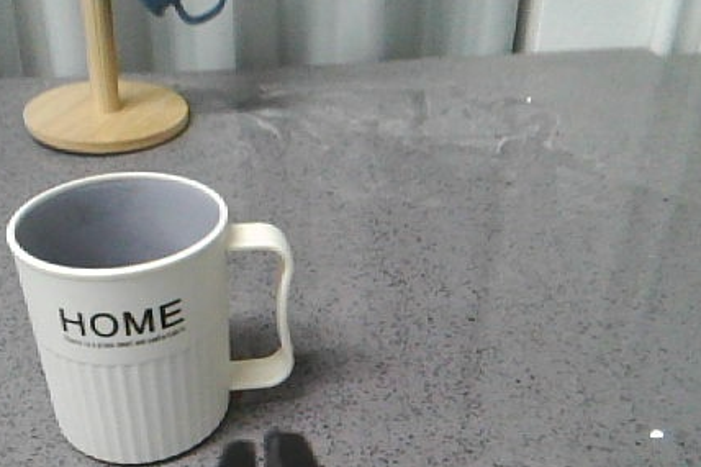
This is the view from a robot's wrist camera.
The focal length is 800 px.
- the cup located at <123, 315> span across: 0.104 m
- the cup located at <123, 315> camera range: 0.288 m
